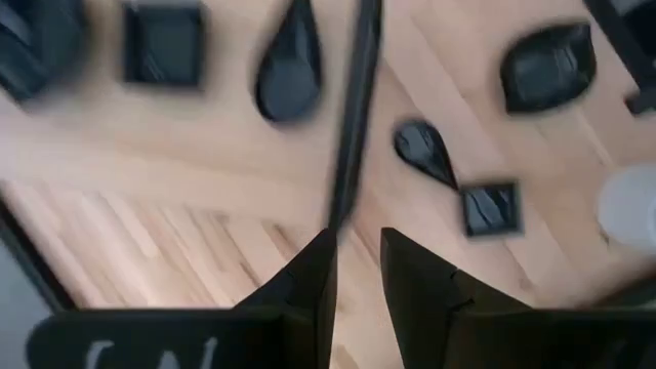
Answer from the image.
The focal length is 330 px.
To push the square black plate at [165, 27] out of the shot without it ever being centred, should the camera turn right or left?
right
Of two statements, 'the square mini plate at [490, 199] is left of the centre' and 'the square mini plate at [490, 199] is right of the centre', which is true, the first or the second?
the second
